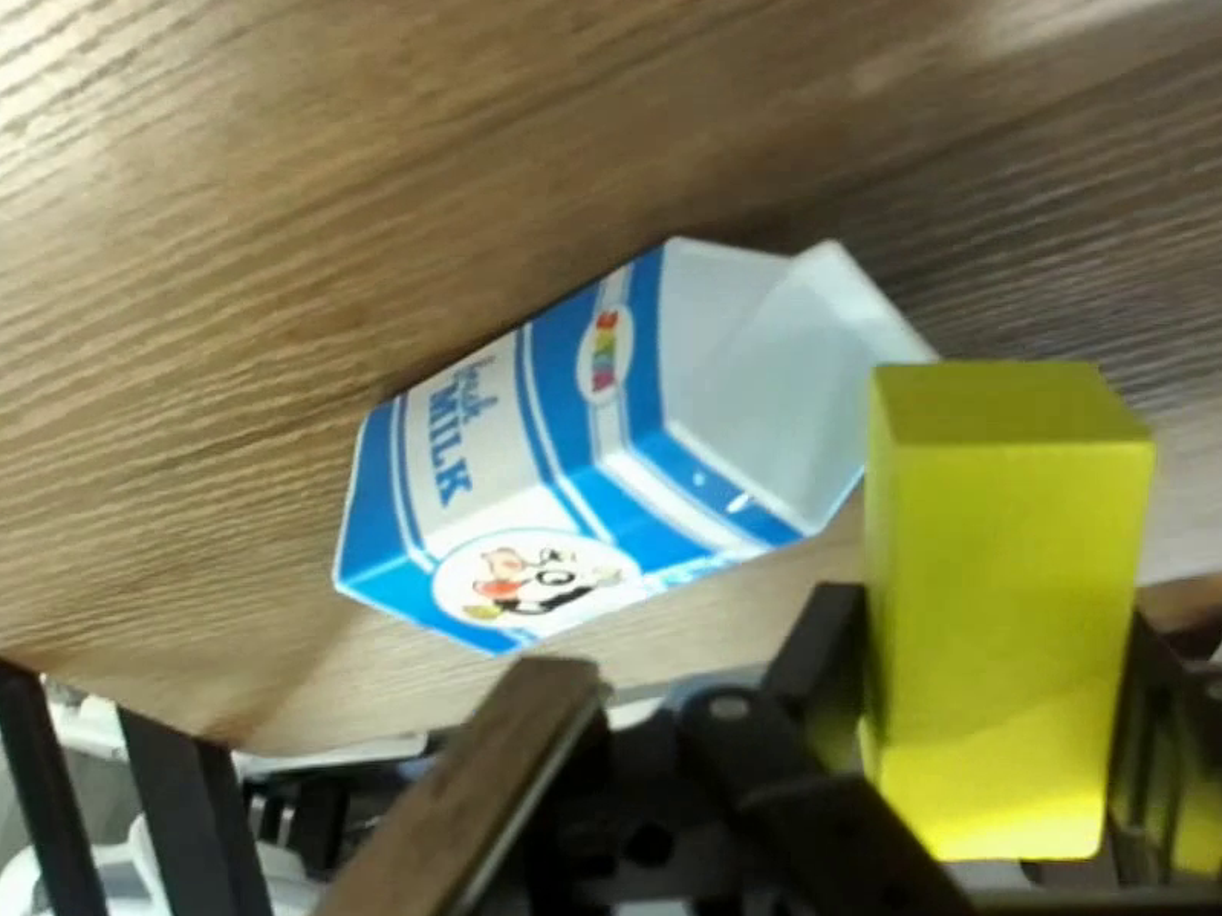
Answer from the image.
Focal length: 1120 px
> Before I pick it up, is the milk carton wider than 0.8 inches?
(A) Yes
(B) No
A
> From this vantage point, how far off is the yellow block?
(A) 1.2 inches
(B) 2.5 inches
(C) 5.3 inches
C
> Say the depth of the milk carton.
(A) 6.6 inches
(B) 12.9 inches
A
